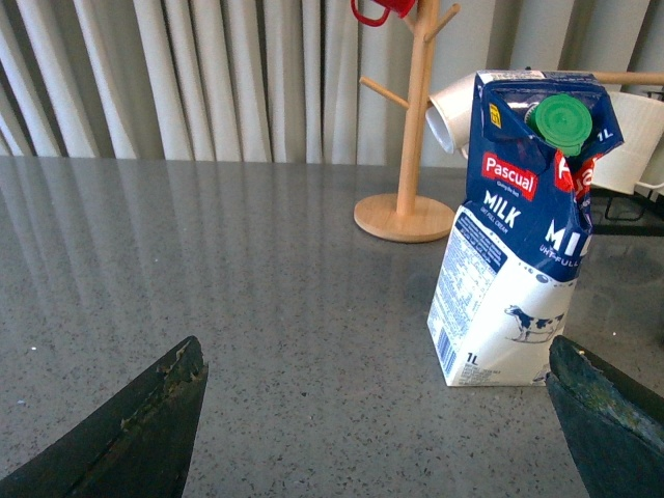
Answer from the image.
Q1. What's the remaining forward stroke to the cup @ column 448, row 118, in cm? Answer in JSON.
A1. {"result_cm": 36.7}

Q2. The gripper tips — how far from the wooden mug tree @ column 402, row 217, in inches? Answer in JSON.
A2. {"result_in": 16.5}

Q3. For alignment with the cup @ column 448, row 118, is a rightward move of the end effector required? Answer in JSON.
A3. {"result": true}

